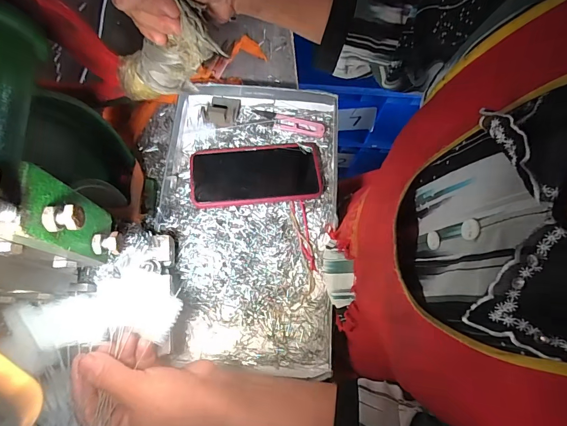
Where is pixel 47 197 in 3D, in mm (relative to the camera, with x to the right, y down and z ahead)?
(-130, -9, 197)

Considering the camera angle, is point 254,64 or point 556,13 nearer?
point 556,13

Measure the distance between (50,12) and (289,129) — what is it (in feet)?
0.943

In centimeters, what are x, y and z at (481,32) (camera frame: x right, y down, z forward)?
(14.0, -12.7, 25.2)

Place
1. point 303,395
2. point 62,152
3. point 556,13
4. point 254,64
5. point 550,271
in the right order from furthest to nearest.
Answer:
1. point 254,64
2. point 62,152
3. point 303,395
4. point 556,13
5. point 550,271

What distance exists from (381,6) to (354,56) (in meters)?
0.051

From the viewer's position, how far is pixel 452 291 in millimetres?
222

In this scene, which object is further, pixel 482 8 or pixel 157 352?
pixel 157 352

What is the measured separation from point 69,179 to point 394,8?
37.0cm

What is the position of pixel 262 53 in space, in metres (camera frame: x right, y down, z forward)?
(-0.032, -0.236, 0.529)

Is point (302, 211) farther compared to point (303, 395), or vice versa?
point (302, 211)

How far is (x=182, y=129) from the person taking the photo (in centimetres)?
48.2

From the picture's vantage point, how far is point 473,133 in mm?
222

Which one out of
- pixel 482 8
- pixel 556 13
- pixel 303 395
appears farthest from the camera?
pixel 303 395

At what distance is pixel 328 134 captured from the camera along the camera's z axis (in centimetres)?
48.8

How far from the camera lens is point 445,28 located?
0.955 ft

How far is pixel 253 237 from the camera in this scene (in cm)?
43.6

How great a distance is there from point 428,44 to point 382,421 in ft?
1.090

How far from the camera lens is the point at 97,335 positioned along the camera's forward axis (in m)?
0.315

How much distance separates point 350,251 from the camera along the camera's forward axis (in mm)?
367

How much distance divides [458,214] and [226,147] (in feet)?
1.052

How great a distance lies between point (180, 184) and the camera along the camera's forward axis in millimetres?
454

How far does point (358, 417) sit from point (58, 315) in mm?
266
